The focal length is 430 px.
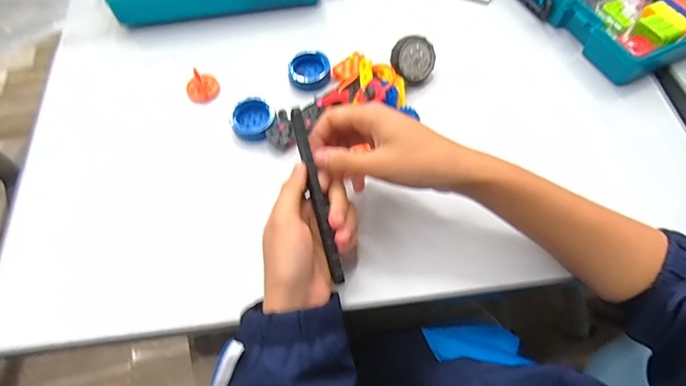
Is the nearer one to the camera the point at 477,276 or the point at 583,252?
the point at 583,252

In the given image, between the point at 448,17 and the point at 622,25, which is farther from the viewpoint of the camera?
the point at 448,17

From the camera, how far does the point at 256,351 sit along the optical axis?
321mm

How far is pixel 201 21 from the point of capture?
55.2cm

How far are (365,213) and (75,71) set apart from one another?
38.9 cm

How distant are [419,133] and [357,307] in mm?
158

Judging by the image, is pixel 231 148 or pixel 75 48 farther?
pixel 75 48

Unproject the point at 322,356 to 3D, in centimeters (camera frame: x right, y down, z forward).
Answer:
(-1.5, 12.2, 32.5)

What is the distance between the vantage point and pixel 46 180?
442 millimetres

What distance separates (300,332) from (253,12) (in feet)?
1.365

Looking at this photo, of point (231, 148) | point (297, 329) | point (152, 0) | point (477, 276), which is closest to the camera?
point (297, 329)

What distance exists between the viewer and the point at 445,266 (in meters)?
0.399

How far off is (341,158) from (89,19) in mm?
417

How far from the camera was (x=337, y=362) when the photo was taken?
33.5cm

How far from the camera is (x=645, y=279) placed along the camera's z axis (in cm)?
31.8

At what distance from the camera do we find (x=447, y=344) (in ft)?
1.524

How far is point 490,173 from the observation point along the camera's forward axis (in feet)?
1.081

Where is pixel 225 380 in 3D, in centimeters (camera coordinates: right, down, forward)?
(-8.7, 14.0, 32.4)

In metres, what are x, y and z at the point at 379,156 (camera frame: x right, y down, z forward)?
(0.028, -0.029, 0.340)

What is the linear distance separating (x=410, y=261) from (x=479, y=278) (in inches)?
2.48

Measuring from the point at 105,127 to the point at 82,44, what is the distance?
0.427 feet

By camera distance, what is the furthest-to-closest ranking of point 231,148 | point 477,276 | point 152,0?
point 152,0, point 231,148, point 477,276

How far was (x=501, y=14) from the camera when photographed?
534mm
